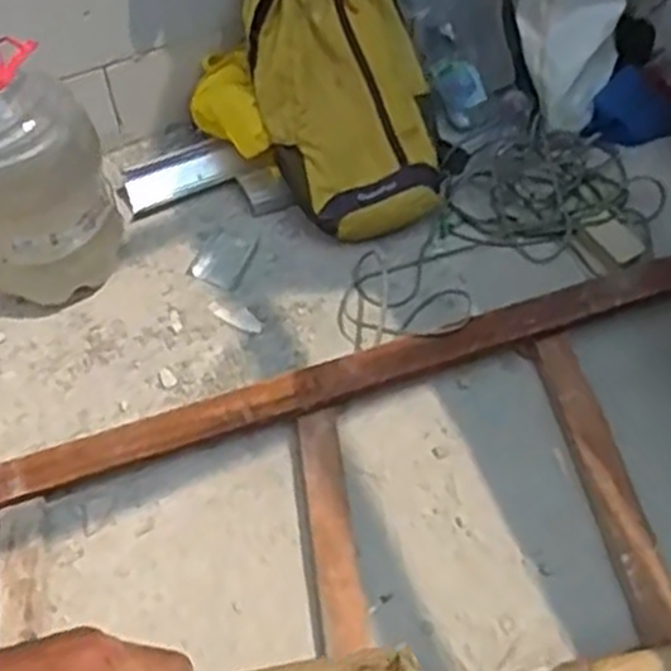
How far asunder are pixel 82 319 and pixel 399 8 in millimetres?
783

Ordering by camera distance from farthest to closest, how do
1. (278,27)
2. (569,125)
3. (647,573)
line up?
(569,125) > (278,27) > (647,573)

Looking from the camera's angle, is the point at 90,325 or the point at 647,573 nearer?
the point at 647,573

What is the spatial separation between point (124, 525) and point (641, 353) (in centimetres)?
82.1

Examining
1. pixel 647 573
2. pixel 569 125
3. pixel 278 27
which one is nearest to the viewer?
pixel 647 573

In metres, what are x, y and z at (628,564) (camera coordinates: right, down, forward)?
(0.393, 0.307, 1.252)

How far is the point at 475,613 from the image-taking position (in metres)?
1.262

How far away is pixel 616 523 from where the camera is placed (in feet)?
4.227

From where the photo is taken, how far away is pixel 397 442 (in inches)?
54.39

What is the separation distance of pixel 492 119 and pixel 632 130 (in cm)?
25.6

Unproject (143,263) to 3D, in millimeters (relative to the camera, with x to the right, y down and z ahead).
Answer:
(-334, -125, 1575)

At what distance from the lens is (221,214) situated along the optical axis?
63.22 inches

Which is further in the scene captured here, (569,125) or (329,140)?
(569,125)

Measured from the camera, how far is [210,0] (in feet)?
4.958

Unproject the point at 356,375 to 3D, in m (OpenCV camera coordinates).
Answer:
(0.031, 0.059, 1.341)

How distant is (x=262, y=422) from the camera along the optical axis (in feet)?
4.429

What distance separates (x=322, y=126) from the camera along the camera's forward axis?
149.3cm

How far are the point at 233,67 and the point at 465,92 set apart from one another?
447 millimetres

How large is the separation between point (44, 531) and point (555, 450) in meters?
0.744

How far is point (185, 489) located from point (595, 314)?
683 millimetres

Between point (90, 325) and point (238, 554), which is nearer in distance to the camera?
point (238, 554)

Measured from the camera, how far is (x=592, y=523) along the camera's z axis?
51.02 inches

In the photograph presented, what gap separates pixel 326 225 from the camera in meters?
1.547
